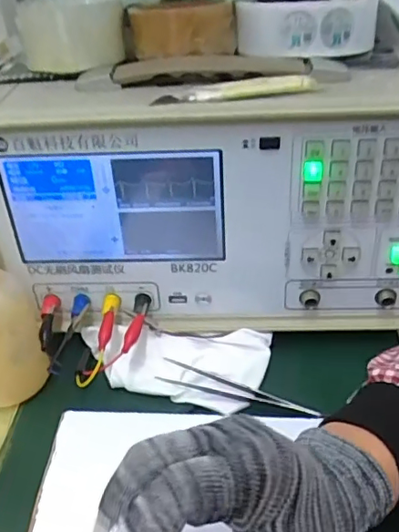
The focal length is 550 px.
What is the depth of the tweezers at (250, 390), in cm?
40.8
